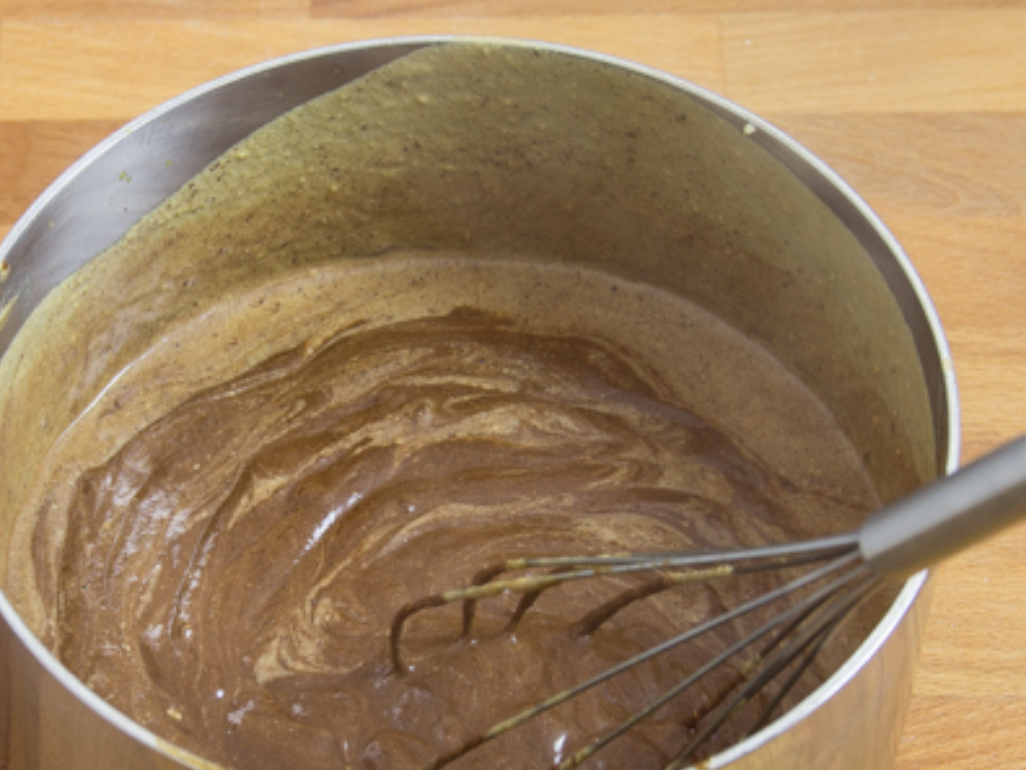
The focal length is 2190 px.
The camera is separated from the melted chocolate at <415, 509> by 0.428 metres.
